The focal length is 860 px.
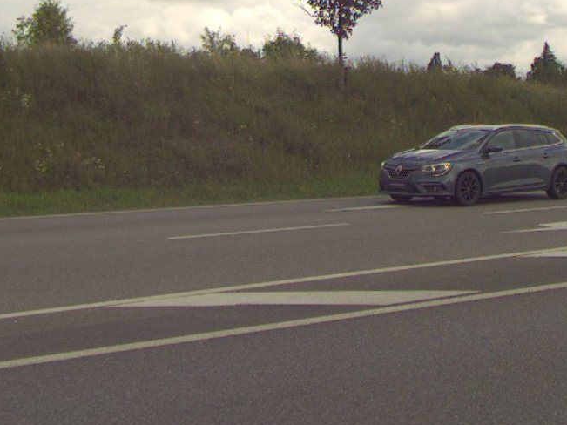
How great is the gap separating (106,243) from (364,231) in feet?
10.9

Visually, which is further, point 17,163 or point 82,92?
point 82,92

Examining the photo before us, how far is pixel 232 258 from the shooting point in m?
8.79

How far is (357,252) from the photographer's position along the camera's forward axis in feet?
30.8

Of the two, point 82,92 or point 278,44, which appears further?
point 278,44

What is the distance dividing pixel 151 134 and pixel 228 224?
30.4ft

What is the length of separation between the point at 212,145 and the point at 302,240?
10.9 meters

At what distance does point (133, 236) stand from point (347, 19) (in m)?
17.5

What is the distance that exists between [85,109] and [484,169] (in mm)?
9284

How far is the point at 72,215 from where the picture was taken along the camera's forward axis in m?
13.0

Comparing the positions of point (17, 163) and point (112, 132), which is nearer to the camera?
point (17, 163)

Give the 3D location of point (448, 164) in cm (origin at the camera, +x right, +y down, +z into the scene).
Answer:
(297, -87, 1587)

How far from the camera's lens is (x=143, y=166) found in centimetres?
1926

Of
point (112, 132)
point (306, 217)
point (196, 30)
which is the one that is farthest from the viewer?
point (196, 30)

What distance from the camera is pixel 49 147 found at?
18406 millimetres

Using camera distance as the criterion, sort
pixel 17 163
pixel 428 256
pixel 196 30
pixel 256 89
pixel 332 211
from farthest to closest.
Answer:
pixel 196 30 > pixel 256 89 > pixel 17 163 > pixel 332 211 > pixel 428 256

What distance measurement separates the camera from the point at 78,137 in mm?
19200

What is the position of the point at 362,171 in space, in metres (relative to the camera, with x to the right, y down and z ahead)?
(2.01, -1.04, 22.46)

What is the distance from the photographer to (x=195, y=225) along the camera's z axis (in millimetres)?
11598

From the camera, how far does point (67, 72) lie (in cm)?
2075

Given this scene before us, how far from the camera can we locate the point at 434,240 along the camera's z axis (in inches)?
400

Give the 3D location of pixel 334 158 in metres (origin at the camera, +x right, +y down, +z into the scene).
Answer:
(1.31, -1.37, 22.65)

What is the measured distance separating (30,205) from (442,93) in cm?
1647
